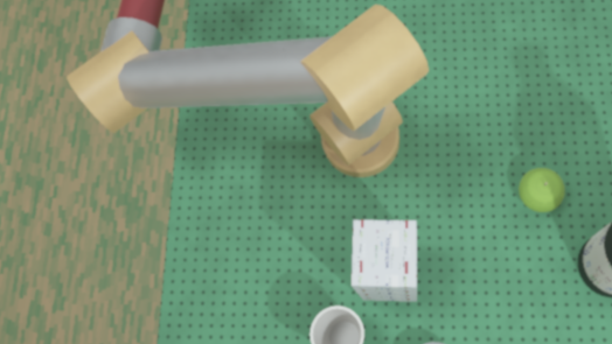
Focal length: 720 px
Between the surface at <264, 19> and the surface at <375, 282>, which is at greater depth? surface at <264, 19>
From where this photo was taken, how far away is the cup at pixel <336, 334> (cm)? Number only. 101.4
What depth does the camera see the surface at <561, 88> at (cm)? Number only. 105.8
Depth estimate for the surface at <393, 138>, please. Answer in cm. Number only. 104.1
